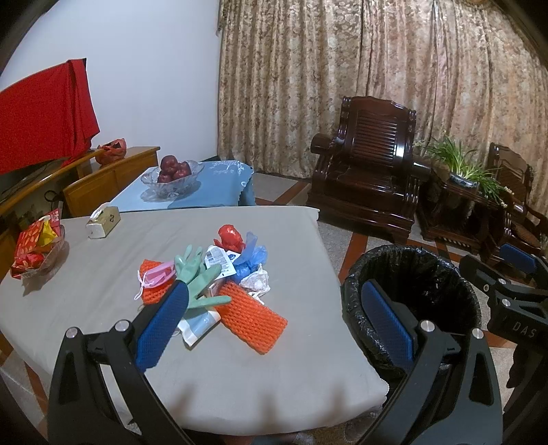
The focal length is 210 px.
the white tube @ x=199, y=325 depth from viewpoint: 0.9 feet
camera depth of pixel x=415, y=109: 4.8 feet
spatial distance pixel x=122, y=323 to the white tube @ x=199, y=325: 0.9 feet
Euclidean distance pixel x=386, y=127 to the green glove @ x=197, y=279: 6.3 feet
